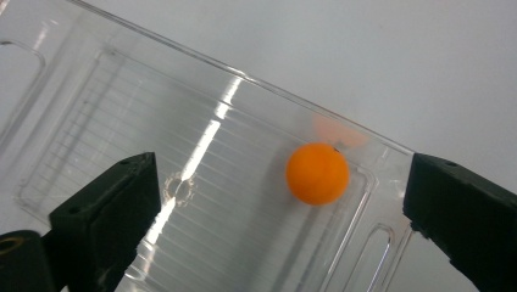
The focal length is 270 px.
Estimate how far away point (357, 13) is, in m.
0.215
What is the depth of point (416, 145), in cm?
19.4
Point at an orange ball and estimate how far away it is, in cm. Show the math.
Location: (316, 173)
Endpoints: (287, 174), (349, 174)
Size in the image = 349 - 287 = 62 px
Real size ≈ 3.8 cm
Distance from the camera = focal length * real size / size in the image = 270 * 3.8 / 62 = 16.5 cm
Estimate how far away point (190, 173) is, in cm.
21.0
